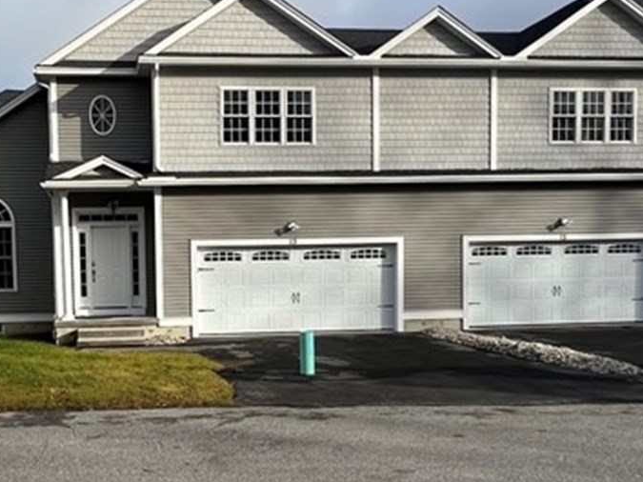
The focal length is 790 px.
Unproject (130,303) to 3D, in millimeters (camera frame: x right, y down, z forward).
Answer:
(-4580, 1505, 19219)

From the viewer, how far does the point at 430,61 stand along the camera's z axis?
734 inches

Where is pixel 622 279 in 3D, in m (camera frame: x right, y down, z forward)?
(7.56, 0.97, 19.44)

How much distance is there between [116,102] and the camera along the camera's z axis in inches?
761

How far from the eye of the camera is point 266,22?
18.7 m

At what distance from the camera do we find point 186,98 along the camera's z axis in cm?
1833

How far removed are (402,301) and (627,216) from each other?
6.04 metres

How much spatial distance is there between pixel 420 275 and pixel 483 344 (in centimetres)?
331

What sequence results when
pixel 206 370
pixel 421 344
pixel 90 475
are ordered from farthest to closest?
pixel 421 344, pixel 206 370, pixel 90 475

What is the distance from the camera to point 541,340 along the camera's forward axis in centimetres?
1720

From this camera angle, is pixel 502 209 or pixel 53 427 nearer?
pixel 53 427

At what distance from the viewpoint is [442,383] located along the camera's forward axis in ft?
38.7

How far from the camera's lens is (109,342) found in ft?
56.8

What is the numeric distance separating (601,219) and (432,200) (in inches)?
169

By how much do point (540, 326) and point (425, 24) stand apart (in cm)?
788

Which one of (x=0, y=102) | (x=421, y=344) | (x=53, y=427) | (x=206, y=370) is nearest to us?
(x=53, y=427)

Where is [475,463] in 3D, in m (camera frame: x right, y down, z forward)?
(1.40, 2.01, 7.06)

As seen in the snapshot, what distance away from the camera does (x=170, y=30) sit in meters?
19.5

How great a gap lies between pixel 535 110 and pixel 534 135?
637mm

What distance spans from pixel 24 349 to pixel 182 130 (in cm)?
617

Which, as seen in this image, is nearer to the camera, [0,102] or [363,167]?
[363,167]

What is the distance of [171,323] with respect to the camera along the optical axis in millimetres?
18033

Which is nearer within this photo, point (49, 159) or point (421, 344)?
point (421, 344)
